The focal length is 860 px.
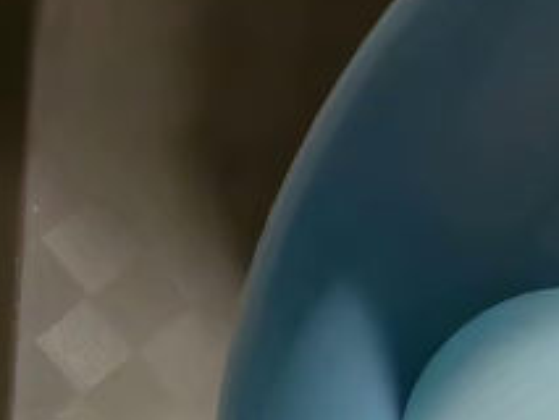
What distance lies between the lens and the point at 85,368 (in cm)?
15.1

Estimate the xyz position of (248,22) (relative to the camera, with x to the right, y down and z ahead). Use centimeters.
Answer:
(-0.5, -3.1, 14.9)

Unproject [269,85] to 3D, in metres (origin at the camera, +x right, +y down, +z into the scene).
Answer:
(-0.001, -0.021, 0.150)

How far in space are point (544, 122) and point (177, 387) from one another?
78 millimetres

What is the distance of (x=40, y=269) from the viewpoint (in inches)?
5.89

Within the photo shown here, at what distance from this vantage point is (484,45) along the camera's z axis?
0.126 meters

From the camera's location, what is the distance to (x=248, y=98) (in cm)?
15.0

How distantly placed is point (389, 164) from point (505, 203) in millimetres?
26

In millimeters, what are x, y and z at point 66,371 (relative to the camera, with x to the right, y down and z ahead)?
(-37, 28, 151)

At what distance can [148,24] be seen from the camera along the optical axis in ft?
0.487

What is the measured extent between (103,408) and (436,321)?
0.199ft

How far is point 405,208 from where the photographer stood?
5.21 inches

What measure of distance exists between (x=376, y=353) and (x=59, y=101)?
0.220 ft

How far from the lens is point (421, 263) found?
0.137m

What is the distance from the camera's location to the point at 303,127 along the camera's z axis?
15.0 centimetres

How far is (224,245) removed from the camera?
0.151 meters

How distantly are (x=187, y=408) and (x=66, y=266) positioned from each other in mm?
32

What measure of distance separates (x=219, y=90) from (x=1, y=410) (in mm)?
66
